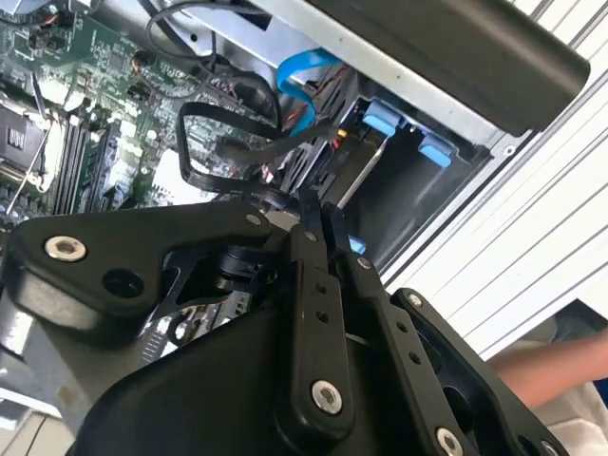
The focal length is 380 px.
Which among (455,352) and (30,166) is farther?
(30,166)

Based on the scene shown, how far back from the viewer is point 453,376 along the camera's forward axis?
0.100 m

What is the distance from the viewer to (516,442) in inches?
3.05

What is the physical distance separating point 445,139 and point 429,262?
0.837 ft

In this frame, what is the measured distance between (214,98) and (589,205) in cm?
35.9

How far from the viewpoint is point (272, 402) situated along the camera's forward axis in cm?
6.8

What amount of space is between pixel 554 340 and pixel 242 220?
30.68 inches

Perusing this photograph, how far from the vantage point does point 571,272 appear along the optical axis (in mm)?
398

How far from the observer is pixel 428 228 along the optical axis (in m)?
0.201

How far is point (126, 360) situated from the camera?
6.8 centimetres

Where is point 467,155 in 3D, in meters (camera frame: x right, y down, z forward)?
(0.082, -0.035, 0.186)

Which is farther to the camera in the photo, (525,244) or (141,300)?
(525,244)

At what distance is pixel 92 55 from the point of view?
31.3 cm

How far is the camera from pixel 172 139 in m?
0.346

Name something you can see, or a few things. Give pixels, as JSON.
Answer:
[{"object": "black wire", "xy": [204, 108]}]

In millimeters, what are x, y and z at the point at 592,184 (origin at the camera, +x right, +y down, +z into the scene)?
(264, -38, 339)

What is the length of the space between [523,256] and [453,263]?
0.232ft
